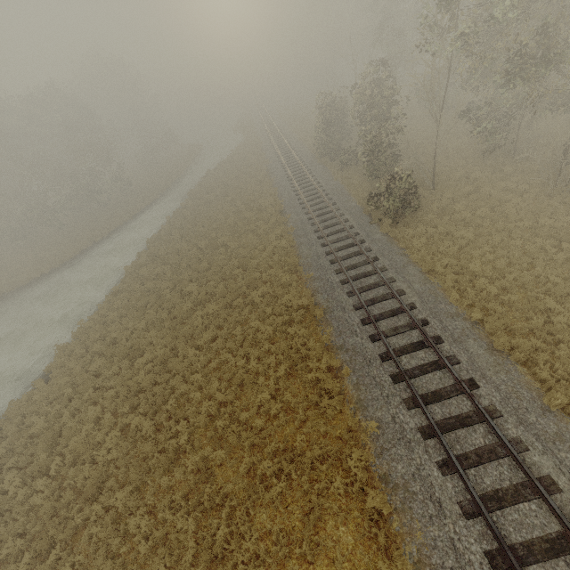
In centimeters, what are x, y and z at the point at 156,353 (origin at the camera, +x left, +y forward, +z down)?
(706, 1564, 374)

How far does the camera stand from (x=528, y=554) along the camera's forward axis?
6574 mm

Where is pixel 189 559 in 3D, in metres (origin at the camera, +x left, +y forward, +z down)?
(2.91, 8.65, 8.34)

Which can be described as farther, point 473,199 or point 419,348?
point 473,199

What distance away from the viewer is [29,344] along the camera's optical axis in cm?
2139

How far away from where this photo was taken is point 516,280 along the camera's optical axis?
12977 mm

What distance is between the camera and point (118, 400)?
1377cm

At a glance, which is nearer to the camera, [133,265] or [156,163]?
[133,265]

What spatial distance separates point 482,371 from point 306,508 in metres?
7.41

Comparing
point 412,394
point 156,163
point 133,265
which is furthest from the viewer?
point 156,163

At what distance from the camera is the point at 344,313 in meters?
13.7

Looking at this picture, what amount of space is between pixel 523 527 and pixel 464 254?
11.4m

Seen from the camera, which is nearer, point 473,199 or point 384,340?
point 384,340

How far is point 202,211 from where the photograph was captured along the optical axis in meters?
29.2

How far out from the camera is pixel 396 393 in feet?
33.3

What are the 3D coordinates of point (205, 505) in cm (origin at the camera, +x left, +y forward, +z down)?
(260, 931, 720)

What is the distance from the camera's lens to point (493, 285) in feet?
42.0

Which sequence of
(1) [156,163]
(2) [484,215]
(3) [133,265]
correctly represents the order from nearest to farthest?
(2) [484,215]
(3) [133,265]
(1) [156,163]
